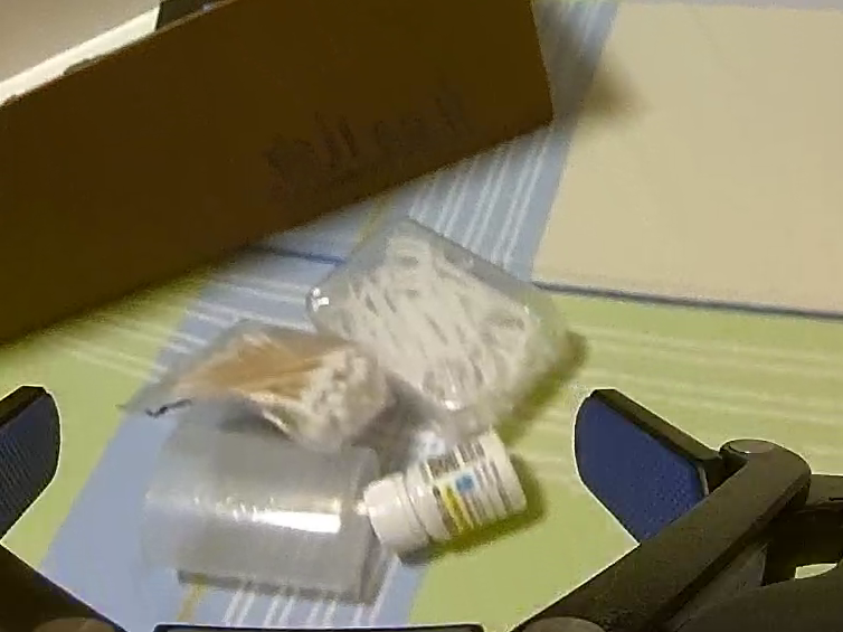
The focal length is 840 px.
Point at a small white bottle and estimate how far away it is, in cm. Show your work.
Location: (460, 490)
Opposite edges: (373, 529), (515, 467)
Span in the image = sqrt((515 - 373)^2 + (529 - 467)^2) = 155 px
Actual span: about 4.8 cm
Distance = focal length * actual span / span in the image = 840 * 4.8 / 155 = 26.0 cm
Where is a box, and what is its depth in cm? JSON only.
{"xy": [25, 147], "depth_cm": 32.0}
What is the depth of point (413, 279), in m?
0.31
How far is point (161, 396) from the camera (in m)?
0.34
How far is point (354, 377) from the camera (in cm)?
27.3
